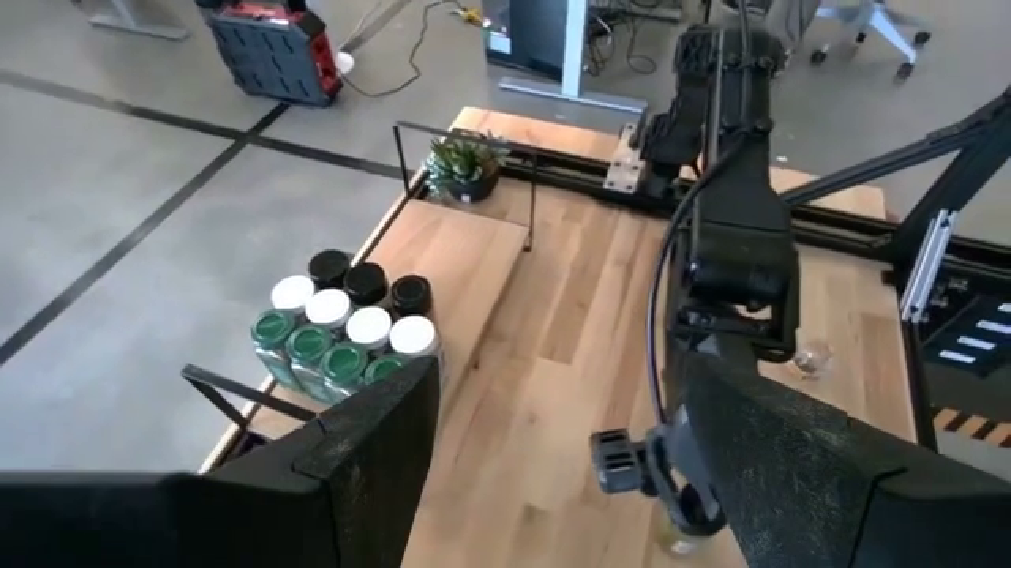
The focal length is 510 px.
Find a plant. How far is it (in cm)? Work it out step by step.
Pixel: (462, 160)
Edge pixels: (425, 168), (496, 168)
Span in pixels = 496 − 425 = 71 px
Real span ≈ 11.2 cm
Depth = focal length × real span ÷ span in pixels = 510 × 11.2 ÷ 71 = 80.5 cm
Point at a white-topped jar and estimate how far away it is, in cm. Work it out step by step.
Pixel: (370, 322)
Edge pixels: (361, 345), (381, 310)
Span in pixels = √((381 − 361)² + (345 − 310)²) = 40 px
Real span ≈ 4.2 cm
Depth = focal length × real span ÷ span in pixels = 510 × 4.2 ÷ 40 = 53.5 cm
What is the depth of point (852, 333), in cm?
68.4
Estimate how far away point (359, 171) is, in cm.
216.8
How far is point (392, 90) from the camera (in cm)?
258.4
